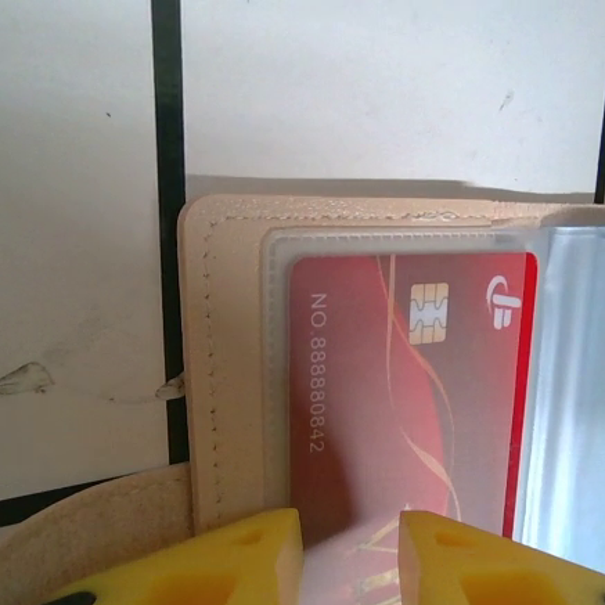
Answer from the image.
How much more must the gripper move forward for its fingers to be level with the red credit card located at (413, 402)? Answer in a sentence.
The axial distance from the jaws to the red credit card located at (413, 402) is 1.6 centimetres.

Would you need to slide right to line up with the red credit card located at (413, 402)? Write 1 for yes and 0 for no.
1

